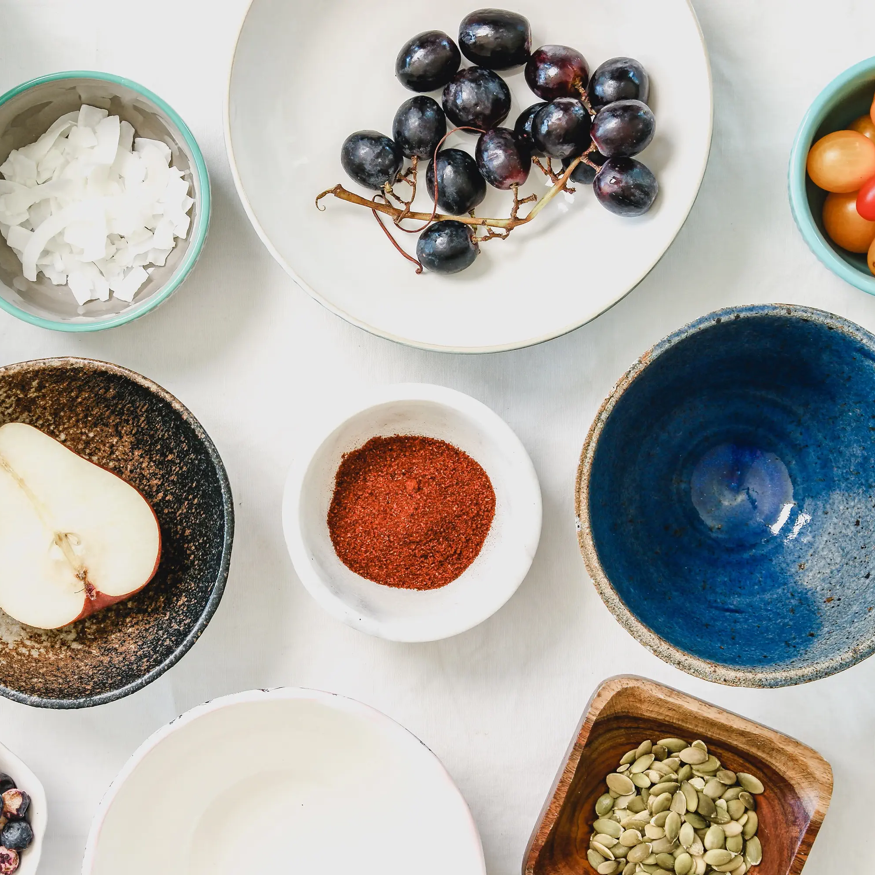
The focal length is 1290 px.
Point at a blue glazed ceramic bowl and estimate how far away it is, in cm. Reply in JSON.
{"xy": [764, 496], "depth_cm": 46.8}
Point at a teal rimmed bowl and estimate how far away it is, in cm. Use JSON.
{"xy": [24, 130], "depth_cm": 46.7}
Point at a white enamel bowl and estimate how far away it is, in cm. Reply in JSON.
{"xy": [490, 559], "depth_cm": 46.8}
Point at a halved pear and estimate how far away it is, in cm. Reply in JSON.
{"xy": [58, 527], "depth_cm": 45.8}
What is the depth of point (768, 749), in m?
0.438
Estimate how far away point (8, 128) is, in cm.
46.3
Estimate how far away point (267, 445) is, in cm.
48.2
